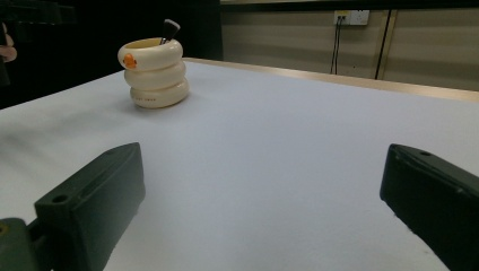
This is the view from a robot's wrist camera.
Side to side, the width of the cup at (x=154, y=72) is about 98 millimeters.
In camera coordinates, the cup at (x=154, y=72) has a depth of 378 millimeters.
